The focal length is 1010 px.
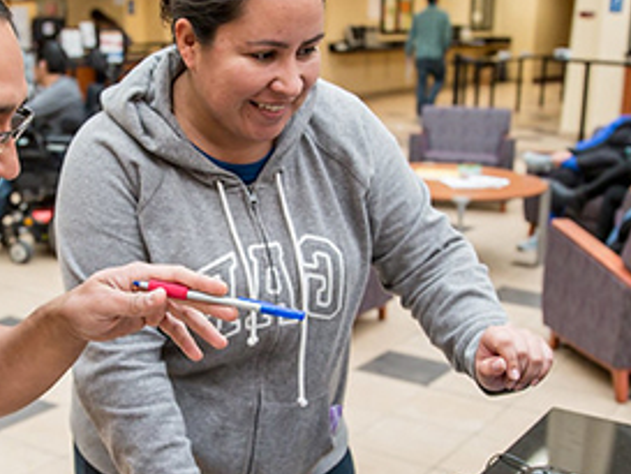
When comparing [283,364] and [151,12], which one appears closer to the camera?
[283,364]

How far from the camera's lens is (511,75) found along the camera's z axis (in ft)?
69.3

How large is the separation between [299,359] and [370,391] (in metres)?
2.86

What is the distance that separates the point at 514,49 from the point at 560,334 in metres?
16.9

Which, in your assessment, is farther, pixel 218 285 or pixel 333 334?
pixel 333 334

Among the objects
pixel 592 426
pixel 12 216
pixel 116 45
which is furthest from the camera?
pixel 116 45

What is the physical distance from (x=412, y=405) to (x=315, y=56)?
9.62ft

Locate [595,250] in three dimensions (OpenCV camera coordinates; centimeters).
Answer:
(117, 7, 448)

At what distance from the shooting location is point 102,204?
1.35 meters

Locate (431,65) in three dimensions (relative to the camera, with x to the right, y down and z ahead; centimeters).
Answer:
(138, -208, 1288)

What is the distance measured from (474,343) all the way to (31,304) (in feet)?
13.9

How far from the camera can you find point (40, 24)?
341 inches

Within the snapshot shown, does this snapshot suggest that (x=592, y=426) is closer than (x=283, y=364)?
No

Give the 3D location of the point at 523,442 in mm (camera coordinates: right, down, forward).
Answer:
(350, 351, 1754)

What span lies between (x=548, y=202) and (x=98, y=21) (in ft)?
21.3

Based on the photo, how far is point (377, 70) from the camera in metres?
17.5

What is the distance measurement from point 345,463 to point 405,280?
32 cm

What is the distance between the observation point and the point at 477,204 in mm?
8153

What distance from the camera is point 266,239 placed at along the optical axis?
1437 millimetres

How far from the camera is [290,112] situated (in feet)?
4.56

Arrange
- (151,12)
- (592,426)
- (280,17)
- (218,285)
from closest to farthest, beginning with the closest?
1. (218,285)
2. (280,17)
3. (592,426)
4. (151,12)

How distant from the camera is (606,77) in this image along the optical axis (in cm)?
1201

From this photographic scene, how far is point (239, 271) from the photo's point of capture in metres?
1.40
